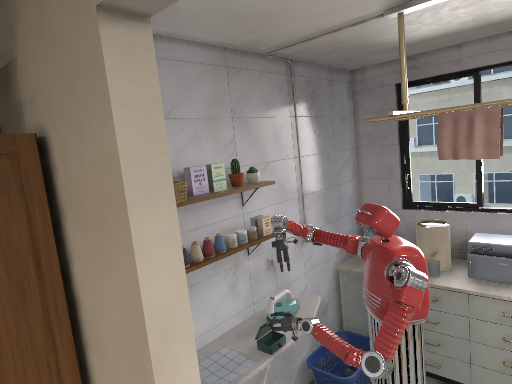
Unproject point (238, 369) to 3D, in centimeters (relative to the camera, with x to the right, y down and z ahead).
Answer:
(-8.2, 82.9, 163.3)

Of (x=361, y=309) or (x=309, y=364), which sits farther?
(x=361, y=309)

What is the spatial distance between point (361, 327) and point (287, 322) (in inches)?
62.63

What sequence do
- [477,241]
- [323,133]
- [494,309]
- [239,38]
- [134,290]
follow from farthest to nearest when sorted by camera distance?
[323,133]
[477,241]
[494,309]
[239,38]
[134,290]

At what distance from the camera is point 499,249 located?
2.366 metres

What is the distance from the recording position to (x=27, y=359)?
3.086ft

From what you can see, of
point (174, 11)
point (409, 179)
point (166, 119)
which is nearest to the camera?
point (174, 11)

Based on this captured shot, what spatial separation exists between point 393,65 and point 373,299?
217.5cm

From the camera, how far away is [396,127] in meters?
3.048

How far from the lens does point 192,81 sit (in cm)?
190.2

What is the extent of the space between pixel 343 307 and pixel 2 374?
261.4 centimetres

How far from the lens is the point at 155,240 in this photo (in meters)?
0.779

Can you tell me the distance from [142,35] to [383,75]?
2750 mm

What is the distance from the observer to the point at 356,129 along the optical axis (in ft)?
10.809

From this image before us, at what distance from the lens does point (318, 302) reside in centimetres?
222.5

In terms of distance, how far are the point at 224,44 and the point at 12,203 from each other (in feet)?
4.893

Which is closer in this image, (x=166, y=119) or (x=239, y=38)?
(x=166, y=119)

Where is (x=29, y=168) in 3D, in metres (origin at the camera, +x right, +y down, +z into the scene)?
(-0.607, -0.063, 0.936)

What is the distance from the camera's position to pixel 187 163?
1.881m

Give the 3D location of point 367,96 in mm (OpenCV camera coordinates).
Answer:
(1012, -866, 3172)

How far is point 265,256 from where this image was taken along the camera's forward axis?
236.4 centimetres

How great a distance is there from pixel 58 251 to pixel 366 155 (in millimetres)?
2794
